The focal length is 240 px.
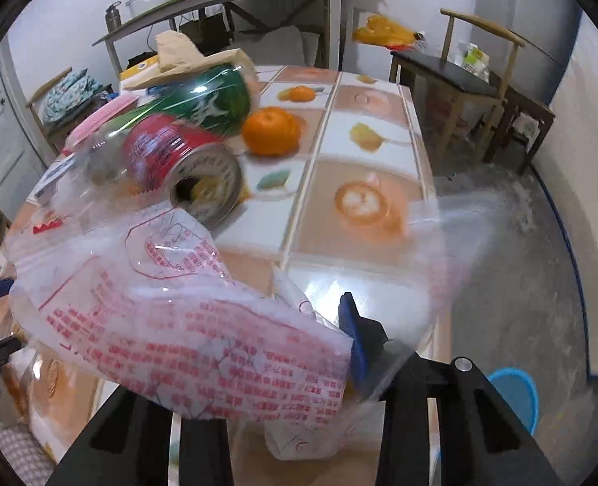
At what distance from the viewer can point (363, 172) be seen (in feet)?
0.62

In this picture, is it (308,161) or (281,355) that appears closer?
(281,355)

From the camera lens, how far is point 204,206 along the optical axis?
13.9 centimetres

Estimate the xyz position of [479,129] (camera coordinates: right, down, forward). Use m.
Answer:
(0.996, -0.632, 0.971)

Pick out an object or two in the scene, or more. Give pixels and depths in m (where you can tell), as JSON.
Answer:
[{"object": "blue bin", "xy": [516, 398]}, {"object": "red can", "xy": [175, 160], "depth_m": 0.111}, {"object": "tiled table", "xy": [361, 148], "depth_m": 0.207}]

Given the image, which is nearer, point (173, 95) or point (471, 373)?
point (471, 373)

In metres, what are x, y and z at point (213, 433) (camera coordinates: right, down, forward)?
(-0.022, 0.047, 0.044)

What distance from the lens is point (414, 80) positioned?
978mm

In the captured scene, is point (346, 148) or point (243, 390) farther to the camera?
point (346, 148)

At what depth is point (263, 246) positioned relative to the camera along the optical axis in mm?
153

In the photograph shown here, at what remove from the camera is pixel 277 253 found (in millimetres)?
150

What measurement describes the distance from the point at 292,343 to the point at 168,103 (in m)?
0.21

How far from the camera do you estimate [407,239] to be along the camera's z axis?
153mm

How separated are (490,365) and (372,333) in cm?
72.9

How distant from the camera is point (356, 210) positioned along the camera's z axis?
0.543ft

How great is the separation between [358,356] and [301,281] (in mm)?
66

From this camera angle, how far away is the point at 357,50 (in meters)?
1.14

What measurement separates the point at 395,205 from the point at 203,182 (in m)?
0.13
